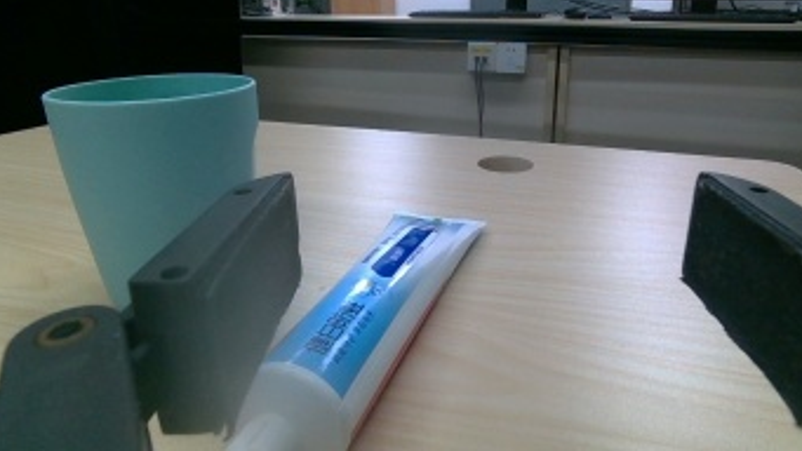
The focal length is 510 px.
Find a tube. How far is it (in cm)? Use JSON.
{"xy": [325, 369], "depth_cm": 15.0}
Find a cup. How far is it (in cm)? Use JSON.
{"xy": [154, 132], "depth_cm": 20.0}
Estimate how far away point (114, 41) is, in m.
1.271
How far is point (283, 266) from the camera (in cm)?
9.3
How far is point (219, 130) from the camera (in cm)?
21.8
